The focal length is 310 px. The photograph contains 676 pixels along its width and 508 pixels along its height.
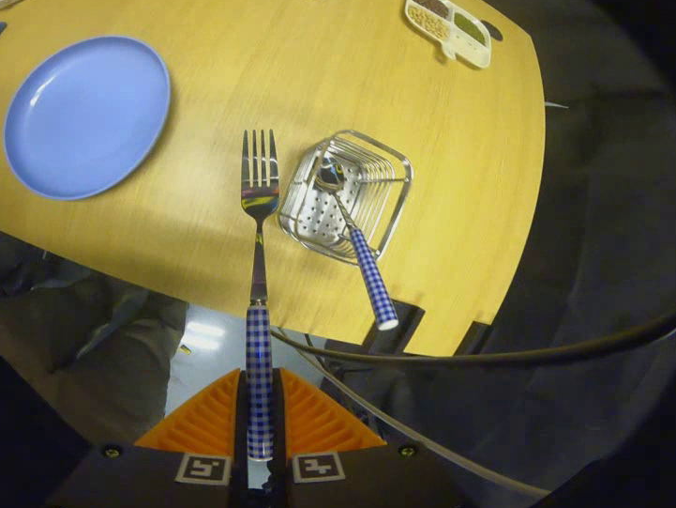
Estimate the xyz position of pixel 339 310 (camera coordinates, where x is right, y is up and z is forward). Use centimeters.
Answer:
(0.4, -7.6, 35.8)

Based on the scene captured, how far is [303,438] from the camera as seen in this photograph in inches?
3.27

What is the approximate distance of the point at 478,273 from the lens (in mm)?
413

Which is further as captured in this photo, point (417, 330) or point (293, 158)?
point (417, 330)

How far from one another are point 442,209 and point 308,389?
314 millimetres

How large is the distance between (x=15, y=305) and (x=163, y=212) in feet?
0.998

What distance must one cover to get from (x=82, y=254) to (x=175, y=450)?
0.984ft

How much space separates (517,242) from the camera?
426 millimetres

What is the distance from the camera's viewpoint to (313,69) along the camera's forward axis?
286 mm

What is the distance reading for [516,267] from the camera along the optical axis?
43.8 cm

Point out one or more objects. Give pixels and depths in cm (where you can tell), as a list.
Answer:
- spoon [371,279]
- cable [500,353]
- wire cutlery holder [347,194]
- blue plate [88,116]: 21.3 cm
- wooden table [235,55]: 25.7 cm
- divided snack tray [447,25]

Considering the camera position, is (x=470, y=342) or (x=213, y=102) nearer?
(x=213, y=102)

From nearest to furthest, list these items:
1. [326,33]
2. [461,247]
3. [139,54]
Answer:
[139,54] → [326,33] → [461,247]

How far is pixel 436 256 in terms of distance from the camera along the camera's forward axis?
382mm

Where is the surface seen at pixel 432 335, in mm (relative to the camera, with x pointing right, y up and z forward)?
(139, -128, 408)

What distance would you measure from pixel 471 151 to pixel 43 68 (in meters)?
0.534

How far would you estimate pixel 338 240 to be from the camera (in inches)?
12.36

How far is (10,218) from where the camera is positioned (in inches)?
8.02
